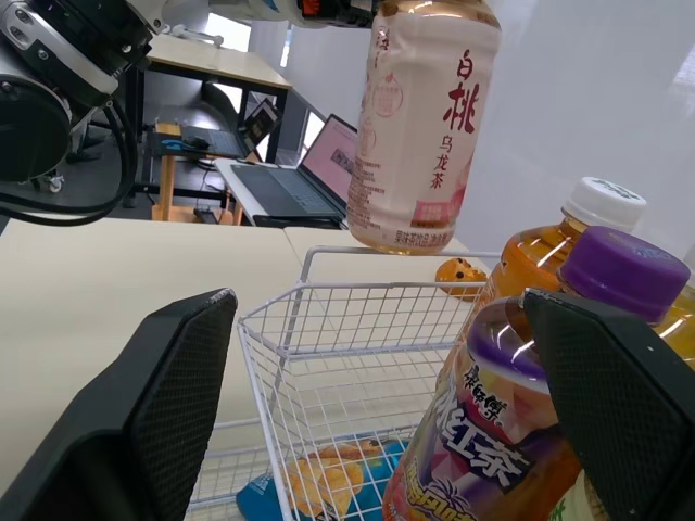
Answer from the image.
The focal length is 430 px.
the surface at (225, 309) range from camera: 3.7 inches
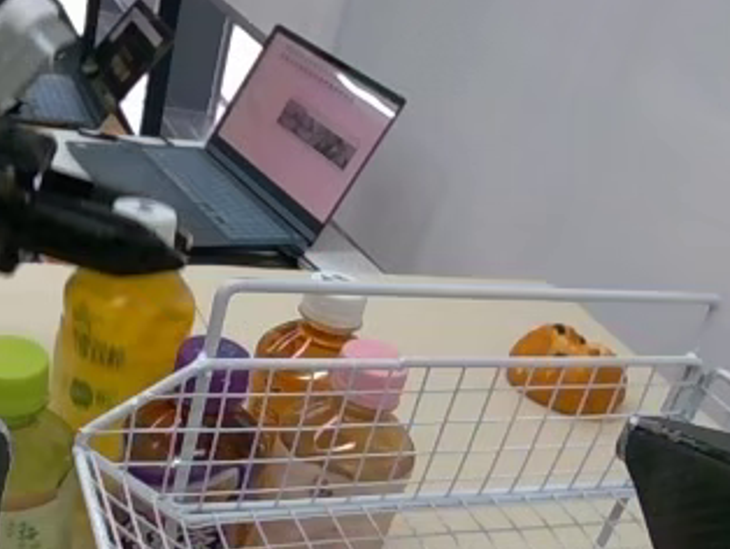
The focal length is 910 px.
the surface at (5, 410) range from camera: 12.2 inches
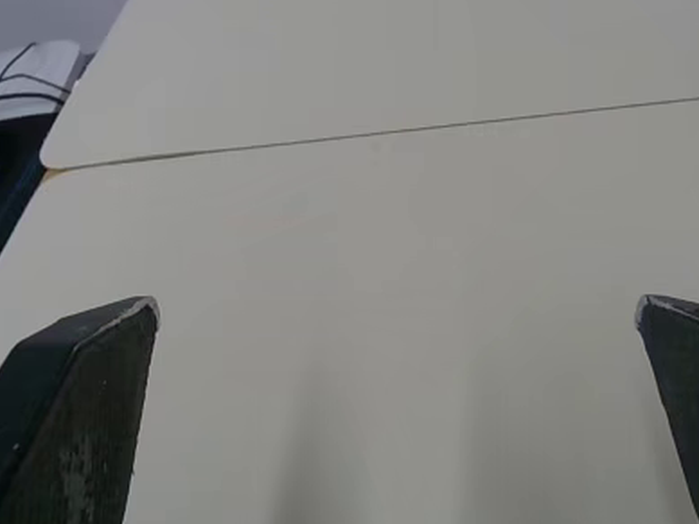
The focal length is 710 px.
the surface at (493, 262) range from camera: 7.0 inches
